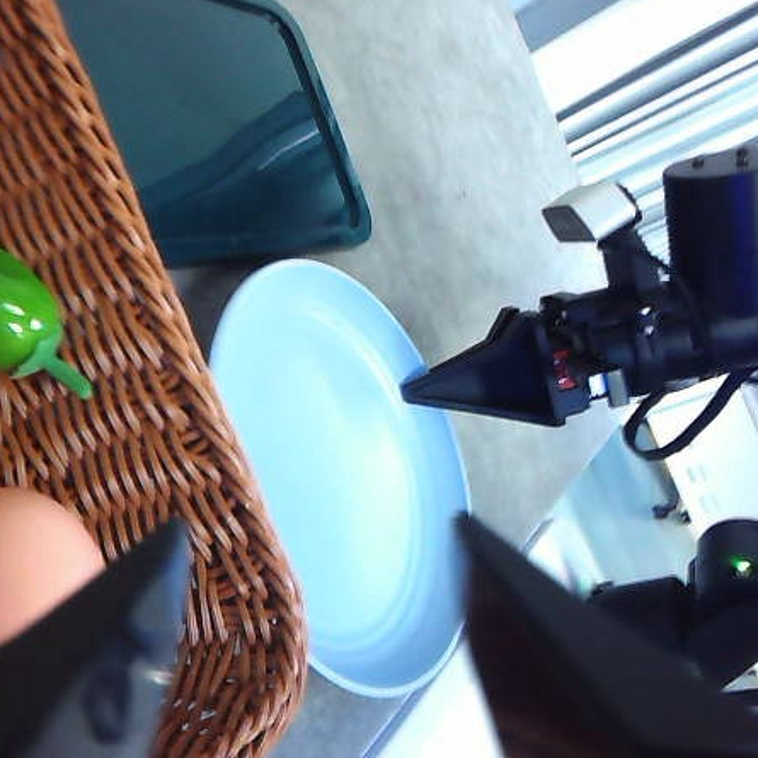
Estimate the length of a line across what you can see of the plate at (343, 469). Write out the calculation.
Actual size ≈ 20.5 cm
Edges: (286, 261), (427, 682)
Size in the image = √((427 − 286)² + (682 − 261)²) = 444 px
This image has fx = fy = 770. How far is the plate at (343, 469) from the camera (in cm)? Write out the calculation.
Distance = focal length × actual size / size in the image = 770 × 20.5 / 444 = 35.6 cm
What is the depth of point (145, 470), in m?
0.247
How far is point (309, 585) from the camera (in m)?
0.343
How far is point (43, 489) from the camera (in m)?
0.250
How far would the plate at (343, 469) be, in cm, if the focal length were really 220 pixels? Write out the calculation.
Distance = focal length × actual size / size in the image = 220 × 20.5 / 444 = 10.2 cm
